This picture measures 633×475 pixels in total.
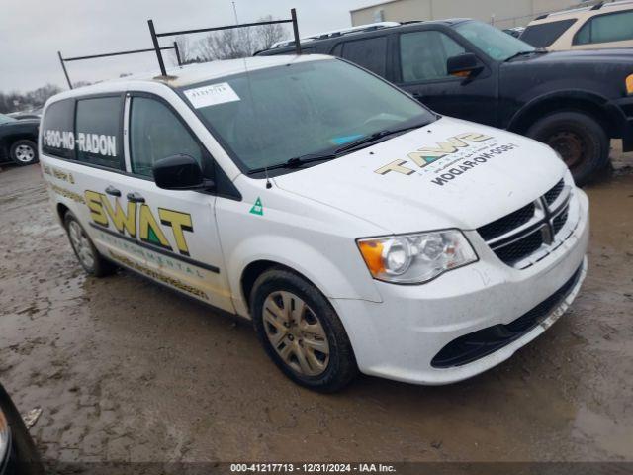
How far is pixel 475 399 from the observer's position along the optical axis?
8.61 ft

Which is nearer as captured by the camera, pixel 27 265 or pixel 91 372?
pixel 91 372

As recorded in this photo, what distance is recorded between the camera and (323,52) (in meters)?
6.34

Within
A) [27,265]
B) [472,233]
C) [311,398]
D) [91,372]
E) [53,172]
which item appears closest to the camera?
[472,233]

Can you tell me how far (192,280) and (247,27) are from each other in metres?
2.30

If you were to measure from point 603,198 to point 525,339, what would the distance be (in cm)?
327

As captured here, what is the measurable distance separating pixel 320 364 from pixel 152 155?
182 cm

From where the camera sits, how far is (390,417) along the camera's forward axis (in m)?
2.61

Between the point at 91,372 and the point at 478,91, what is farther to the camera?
the point at 478,91

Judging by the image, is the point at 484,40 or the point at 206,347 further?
the point at 484,40

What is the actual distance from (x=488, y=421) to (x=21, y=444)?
2.00m

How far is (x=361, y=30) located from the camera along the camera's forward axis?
254 inches

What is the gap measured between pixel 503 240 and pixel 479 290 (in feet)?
0.99

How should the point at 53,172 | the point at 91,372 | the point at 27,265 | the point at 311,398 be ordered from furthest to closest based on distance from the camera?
the point at 27,265 → the point at 53,172 → the point at 91,372 → the point at 311,398

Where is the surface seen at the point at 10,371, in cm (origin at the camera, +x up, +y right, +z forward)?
(-96, -220, 367)

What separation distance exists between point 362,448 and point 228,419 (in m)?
0.78

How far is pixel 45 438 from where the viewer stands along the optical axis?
9.53 ft

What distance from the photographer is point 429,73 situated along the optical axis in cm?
571

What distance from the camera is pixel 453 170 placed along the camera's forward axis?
265 cm

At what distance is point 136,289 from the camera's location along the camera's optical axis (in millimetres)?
4727

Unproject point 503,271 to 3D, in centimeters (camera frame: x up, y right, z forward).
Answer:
(-15, 85, 232)

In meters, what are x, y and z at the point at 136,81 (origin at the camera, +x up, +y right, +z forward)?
(1.09, -1.26, 3.59)

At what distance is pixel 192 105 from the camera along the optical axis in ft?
10.1
